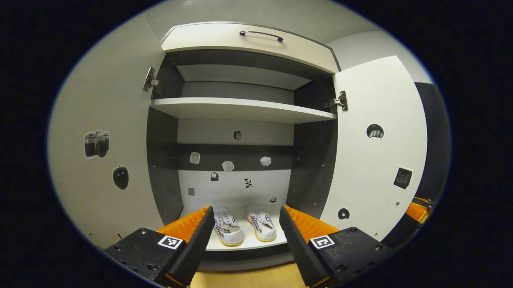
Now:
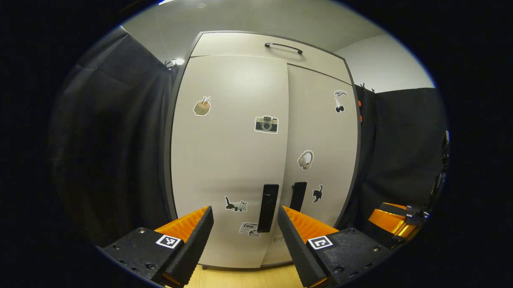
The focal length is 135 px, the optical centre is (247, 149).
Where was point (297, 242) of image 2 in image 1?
on the gripper
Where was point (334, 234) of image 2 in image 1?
on the gripper
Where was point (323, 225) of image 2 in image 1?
on the gripper
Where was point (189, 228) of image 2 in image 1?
on the gripper
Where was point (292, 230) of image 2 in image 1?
on the gripper
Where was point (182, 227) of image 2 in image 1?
on the gripper
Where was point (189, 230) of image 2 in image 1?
on the gripper
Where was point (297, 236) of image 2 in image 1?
on the gripper
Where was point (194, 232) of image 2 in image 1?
on the gripper
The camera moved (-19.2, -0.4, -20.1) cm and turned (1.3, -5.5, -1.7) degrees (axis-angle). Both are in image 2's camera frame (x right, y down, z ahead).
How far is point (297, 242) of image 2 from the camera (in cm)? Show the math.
In image 1: it moves with the camera, so can't triangulate
Depth by eye ≈ 7.2 cm
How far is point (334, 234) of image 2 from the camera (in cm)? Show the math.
In image 1: it moves with the camera, so can't triangulate
Depth by eye ≈ 6.5 cm
